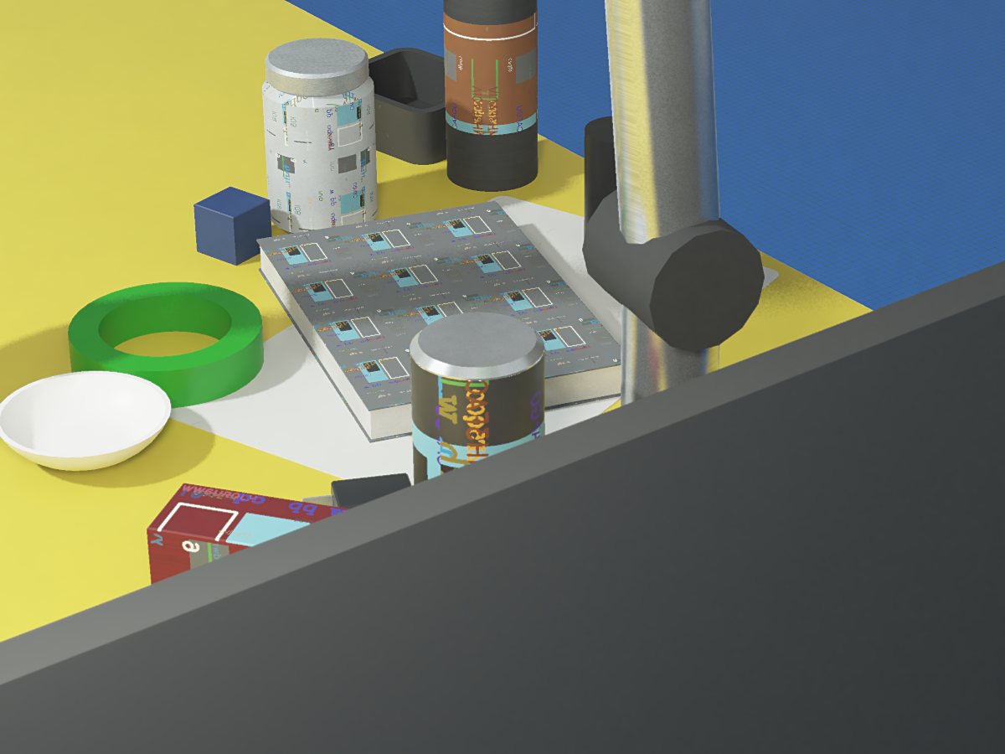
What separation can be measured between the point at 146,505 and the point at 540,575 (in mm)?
566

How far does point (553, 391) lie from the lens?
1533 mm

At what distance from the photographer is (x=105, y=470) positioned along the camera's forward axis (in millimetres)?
1482

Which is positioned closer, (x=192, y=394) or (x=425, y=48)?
(x=192, y=394)

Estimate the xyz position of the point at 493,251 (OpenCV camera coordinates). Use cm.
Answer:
(-0.5, -7.5, 166.3)

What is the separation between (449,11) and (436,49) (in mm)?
2287

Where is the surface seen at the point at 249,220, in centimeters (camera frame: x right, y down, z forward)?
(-15.5, -9.6, 169.5)

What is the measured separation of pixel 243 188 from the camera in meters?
1.798

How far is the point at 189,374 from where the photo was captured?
1.533m

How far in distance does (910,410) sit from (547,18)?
3.167 meters

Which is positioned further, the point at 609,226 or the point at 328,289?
the point at 328,289

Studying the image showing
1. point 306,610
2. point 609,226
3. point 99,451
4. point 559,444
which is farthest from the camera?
point 99,451

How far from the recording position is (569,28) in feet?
13.409

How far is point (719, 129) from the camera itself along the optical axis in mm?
3756

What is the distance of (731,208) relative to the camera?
3534 mm

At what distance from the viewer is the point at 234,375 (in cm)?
155.1

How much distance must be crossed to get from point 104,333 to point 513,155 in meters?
0.327
